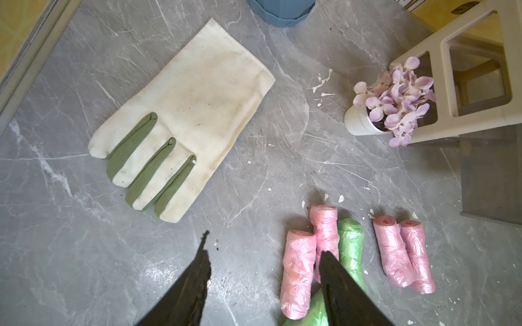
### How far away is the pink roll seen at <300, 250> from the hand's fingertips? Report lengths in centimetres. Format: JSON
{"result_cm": 17.4}

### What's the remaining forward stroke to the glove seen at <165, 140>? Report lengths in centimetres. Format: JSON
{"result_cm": 16.0}

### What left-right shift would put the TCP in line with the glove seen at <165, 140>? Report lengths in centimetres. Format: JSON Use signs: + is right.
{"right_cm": -12.6}

